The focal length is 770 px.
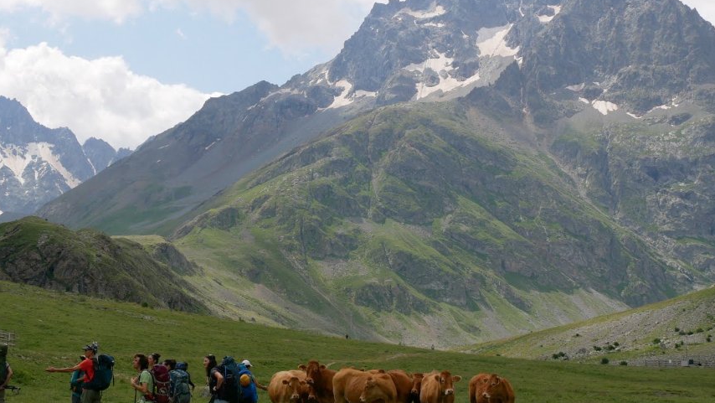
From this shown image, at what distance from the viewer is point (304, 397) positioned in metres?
40.1

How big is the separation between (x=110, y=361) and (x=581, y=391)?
5535 centimetres

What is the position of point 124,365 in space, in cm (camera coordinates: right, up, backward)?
(-2084, -1467, -6830)

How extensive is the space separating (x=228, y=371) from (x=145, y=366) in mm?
4284

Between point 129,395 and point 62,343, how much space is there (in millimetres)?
26599

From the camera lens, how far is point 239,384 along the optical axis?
31.2 meters

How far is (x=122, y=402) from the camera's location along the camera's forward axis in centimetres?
4793

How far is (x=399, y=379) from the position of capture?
3918 centimetres

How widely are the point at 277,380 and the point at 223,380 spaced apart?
33.2 ft

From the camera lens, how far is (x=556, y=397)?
6773cm

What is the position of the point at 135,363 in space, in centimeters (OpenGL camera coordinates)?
(-957, -696, -3292)

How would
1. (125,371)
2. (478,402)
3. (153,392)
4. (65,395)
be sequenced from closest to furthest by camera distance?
(153,392) < (478,402) < (65,395) < (125,371)

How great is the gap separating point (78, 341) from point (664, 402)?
180 ft

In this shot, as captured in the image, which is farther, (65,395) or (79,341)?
(79,341)

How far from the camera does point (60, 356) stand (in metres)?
64.2

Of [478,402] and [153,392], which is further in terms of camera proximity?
[478,402]

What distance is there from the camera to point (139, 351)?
79.1 m

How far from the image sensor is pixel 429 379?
37.8 meters

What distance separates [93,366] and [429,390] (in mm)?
15740

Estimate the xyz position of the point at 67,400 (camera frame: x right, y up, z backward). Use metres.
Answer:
(-17.29, -11.83, -45.44)

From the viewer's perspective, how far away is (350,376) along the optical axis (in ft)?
124

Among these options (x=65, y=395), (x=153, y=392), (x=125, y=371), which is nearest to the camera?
(x=153, y=392)

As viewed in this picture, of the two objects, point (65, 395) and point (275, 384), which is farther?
point (65, 395)
